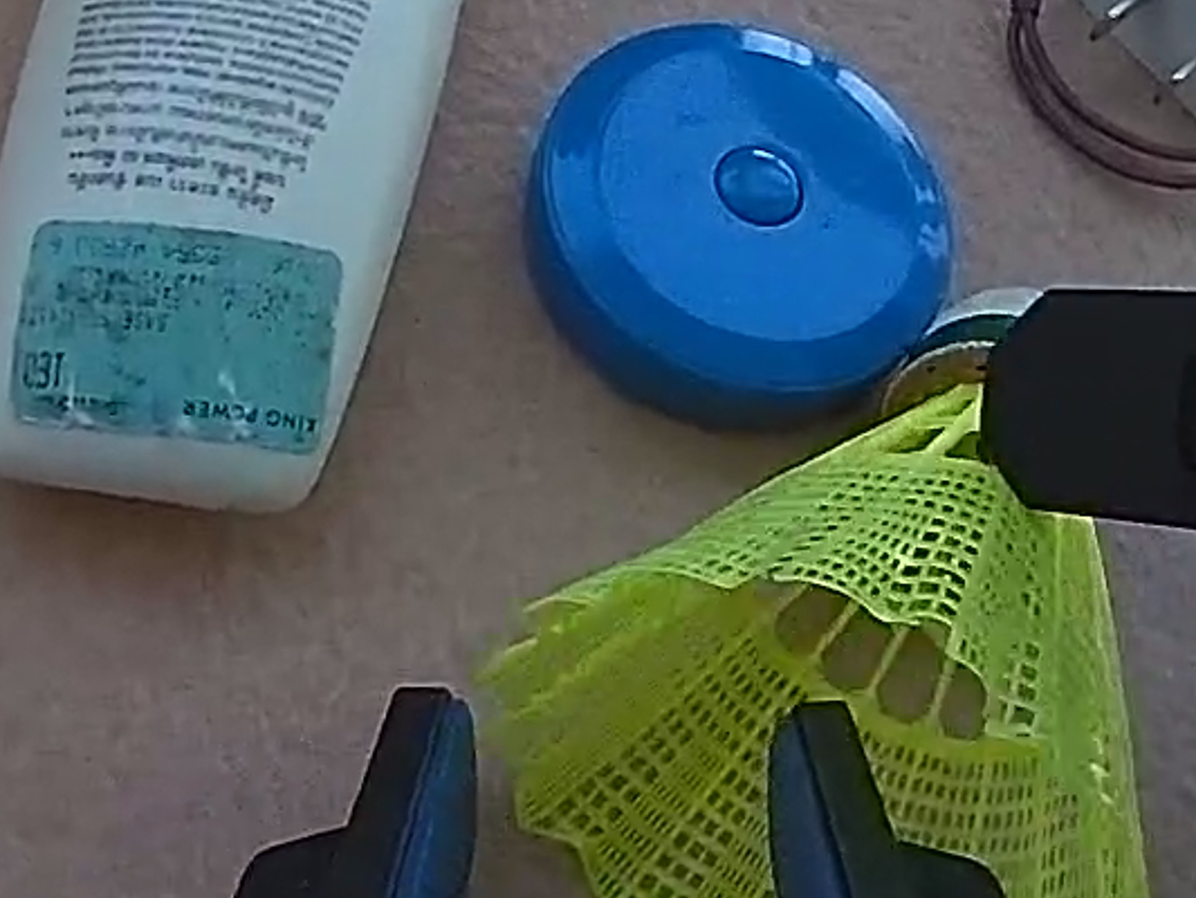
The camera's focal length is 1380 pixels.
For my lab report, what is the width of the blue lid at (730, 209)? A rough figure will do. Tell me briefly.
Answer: Maybe 0.05 meters.
